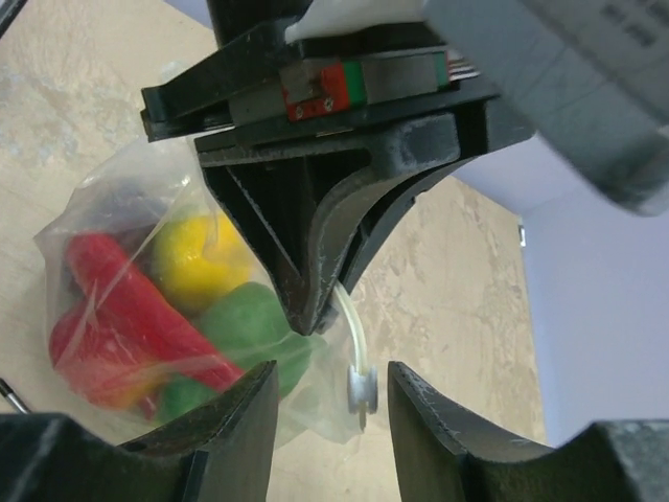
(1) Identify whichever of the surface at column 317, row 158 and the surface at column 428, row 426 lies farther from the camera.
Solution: The surface at column 317, row 158.
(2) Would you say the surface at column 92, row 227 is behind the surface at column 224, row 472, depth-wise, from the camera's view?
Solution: Yes.
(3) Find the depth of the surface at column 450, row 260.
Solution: 61.5 centimeters.
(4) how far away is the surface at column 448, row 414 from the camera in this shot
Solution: 9.0 centimeters.
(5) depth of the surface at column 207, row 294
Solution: 26.4 centimeters.
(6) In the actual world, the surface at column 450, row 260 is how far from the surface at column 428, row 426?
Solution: 54.9 centimeters.
